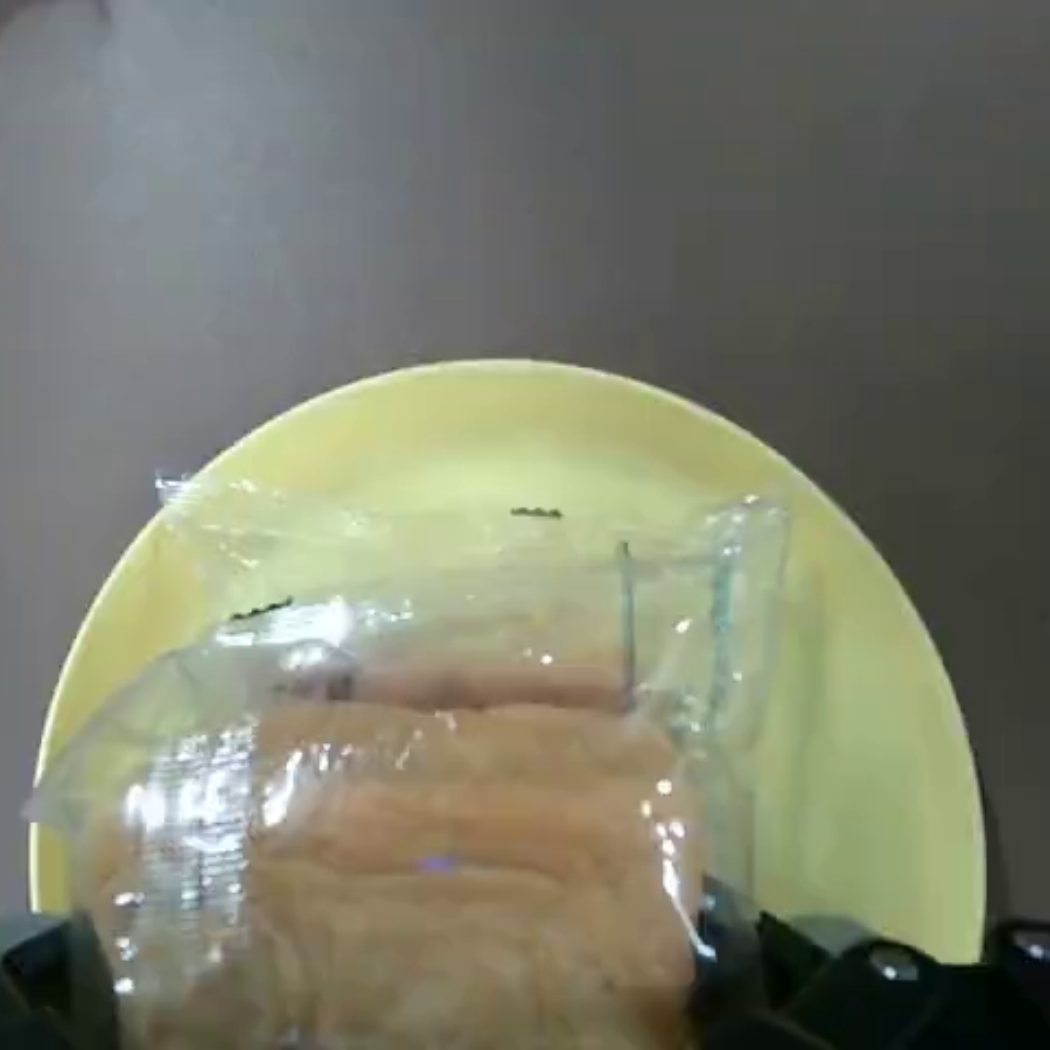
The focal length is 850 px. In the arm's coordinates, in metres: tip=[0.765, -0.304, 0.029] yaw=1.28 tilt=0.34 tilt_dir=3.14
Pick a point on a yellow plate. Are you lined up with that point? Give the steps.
Yellow plate: at (869, 821)
Spot straight below the gripper: (455, 812)
Error right in the picture ≈ 0.079 m
Error up in the picture ≈ -0.002 m
Picture right, in the arm's axes = (cos(yaw), sin(yaw)) = (cos(1.28), sin(1.28)) = (0.287, 0.958)
Picture up, in the arm's axes = (-sin(yaw), cos(yaw)) = (-0.958, 0.287)
Move = error right * picture right + error up * picture up = 0.079 * (0.287, 0.958) + (-0.002) * (-0.958, 0.287) = (0.025, 0.075) m
Goal = tip + move = (0.765, -0.304) + (0.025, 0.075) = (0.790, -0.229) m
Distance to move = sqrt(0.025^2 + 0.075^2) = 0.079 m
Lined up (within 0.02 m)? 0.079 >= 0.02, so no
